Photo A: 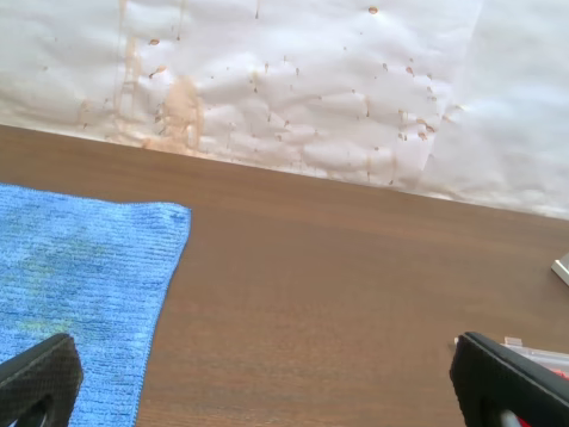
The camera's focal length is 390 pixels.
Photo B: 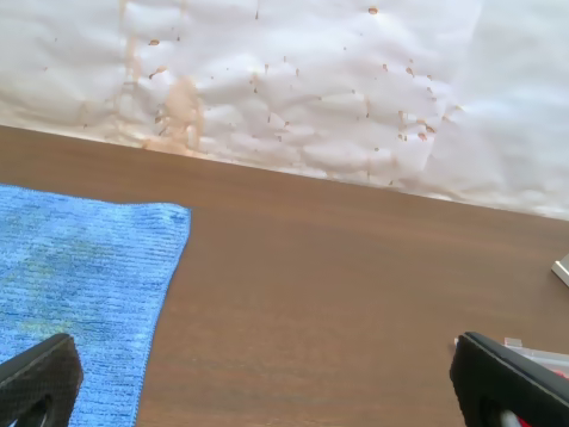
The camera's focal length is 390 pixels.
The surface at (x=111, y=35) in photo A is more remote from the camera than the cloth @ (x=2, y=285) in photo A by 22.4 cm.
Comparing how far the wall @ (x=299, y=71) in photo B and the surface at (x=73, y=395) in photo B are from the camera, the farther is the wall @ (x=299, y=71) in photo B.
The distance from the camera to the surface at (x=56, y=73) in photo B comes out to 54.0 cm.
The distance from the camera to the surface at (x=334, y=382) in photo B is 29.7 cm.
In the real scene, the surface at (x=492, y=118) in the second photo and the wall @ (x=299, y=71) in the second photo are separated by 30.0 cm, point to point.
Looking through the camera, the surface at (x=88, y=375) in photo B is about 25.2 cm away.
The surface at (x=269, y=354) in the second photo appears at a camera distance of 30.5 cm.
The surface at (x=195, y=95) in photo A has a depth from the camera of 56.2 cm.
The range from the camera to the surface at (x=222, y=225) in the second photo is 44.8 cm.
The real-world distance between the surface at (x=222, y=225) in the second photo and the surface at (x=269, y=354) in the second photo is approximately 18.3 cm.
